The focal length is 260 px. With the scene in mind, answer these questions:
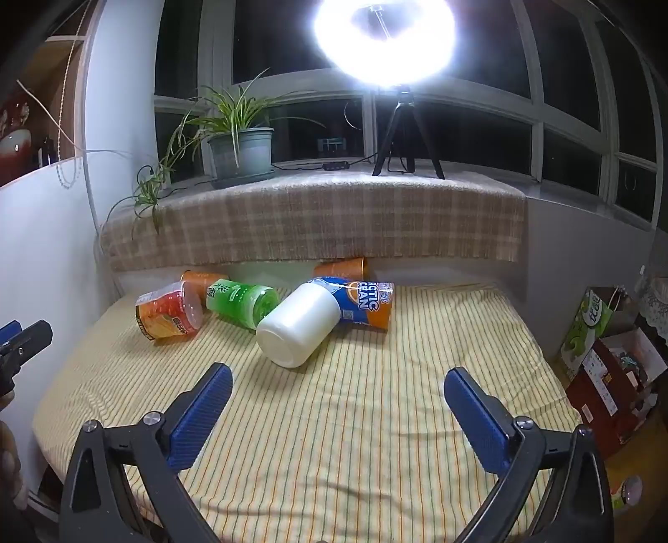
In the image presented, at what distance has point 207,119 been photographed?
39.4 cm

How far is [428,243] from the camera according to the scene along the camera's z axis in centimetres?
41.6

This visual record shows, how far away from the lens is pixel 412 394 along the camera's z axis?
26.4 centimetres

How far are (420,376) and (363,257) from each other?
8.89 inches

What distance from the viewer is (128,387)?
0.264m

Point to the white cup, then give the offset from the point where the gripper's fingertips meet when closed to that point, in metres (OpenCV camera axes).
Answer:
(299, 323), offset (-0.043, 0.003, 0.163)

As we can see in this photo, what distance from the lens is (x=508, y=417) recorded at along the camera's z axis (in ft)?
0.211

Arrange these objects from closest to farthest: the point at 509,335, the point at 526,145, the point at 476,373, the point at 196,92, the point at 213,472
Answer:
the point at 213,472, the point at 476,373, the point at 509,335, the point at 196,92, the point at 526,145

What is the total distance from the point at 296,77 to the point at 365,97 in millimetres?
319

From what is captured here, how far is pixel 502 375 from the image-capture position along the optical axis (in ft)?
0.859

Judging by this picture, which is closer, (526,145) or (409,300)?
(409,300)

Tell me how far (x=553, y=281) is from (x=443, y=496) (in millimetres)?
535

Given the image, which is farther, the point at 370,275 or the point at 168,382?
the point at 370,275

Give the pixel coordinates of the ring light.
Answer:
(384, 33)

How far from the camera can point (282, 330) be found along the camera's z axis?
0.917 feet

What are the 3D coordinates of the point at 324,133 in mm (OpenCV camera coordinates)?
(-52, -722, 1030)

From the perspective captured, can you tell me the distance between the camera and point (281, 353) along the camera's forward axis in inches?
11.57

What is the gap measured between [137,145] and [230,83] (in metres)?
0.619

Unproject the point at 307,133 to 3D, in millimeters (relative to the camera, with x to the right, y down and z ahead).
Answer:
(-132, -727, 1033)
